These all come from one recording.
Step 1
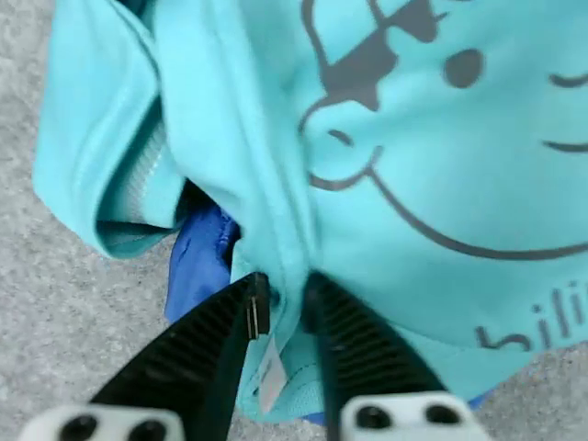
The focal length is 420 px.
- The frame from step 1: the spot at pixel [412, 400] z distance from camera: 3 inches.
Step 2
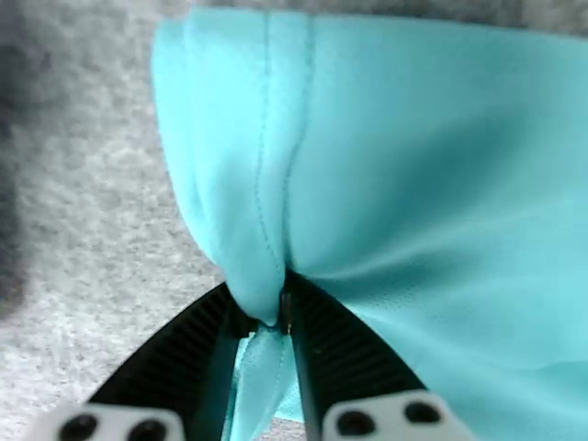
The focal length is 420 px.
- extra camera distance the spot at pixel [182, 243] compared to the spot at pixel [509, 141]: 1 inch.
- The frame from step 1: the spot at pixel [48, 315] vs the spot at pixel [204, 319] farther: The spot at pixel [48, 315].
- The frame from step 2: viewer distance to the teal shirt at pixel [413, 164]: 3 inches.
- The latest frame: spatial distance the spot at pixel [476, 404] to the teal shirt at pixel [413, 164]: 4 inches.
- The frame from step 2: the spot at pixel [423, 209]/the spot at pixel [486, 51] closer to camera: The spot at pixel [486, 51].
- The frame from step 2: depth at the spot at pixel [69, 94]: 3 inches.
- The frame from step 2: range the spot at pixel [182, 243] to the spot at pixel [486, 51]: 3 inches.
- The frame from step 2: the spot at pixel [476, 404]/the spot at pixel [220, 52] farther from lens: The spot at pixel [476, 404].
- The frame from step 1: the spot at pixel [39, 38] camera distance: 6 inches.
